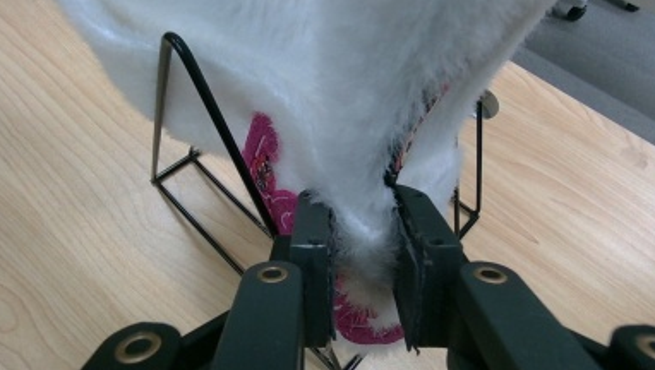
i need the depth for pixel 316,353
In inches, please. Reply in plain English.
The depth is 8.7 inches.

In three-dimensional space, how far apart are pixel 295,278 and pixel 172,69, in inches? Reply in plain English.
Best guess: 3.2 inches.

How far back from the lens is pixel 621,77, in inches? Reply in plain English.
It's 52.9 inches away.

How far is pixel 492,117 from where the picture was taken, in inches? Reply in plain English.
It's about 13.8 inches away.

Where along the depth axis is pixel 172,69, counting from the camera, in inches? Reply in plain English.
4.5 inches or so.

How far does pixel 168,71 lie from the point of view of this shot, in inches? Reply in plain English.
Pixel 168,71 sits about 4.6 inches away.

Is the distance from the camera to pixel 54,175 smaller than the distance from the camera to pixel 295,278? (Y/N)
N

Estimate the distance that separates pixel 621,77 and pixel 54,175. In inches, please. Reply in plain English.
Approximately 67.0 inches.

